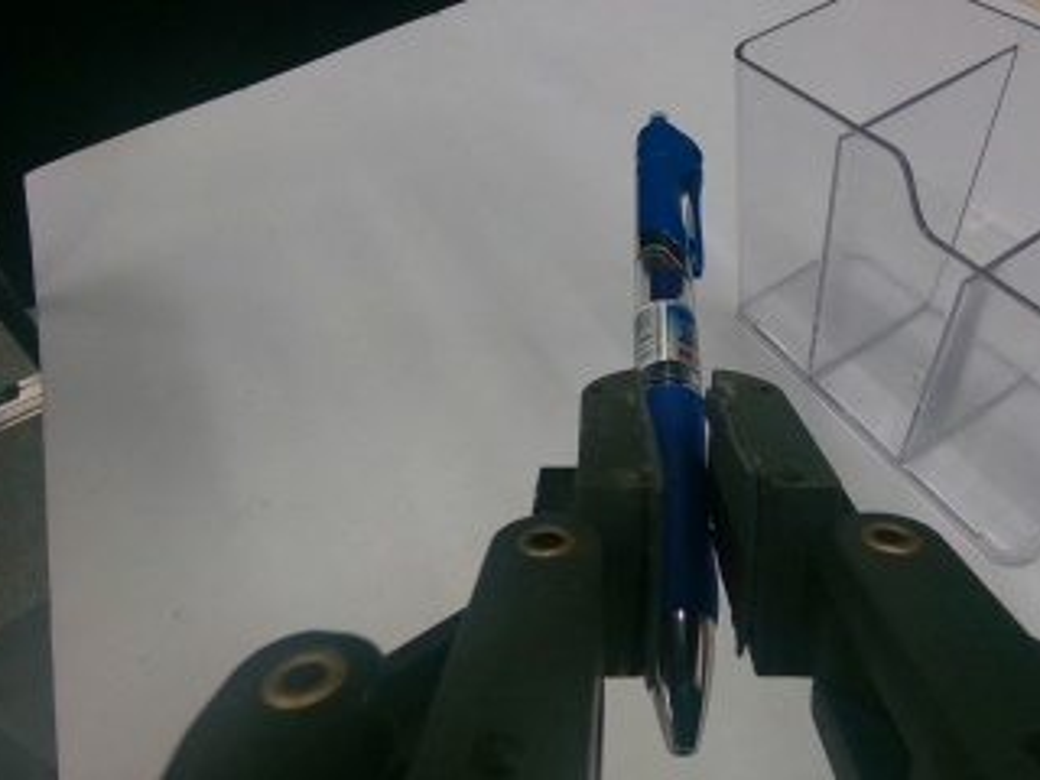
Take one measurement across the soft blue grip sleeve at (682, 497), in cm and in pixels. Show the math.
True size ≈ 3.1 cm
Opposite edges: (675, 383), (690, 610)
Size in pixels = √((690 − 675)² + (610 − 383)²) = 227 px
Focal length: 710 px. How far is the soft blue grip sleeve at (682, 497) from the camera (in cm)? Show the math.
Distance = focal length × true size / size in pixels = 710 × 3.1 / 227 = 9.7 cm
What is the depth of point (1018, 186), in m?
0.193
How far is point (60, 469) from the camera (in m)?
0.263
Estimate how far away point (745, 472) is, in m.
0.079
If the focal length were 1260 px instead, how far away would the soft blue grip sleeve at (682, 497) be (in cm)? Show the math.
Distance = focal length × true size / size in pixels = 1260 × 3.1 / 227 = 17.2 cm
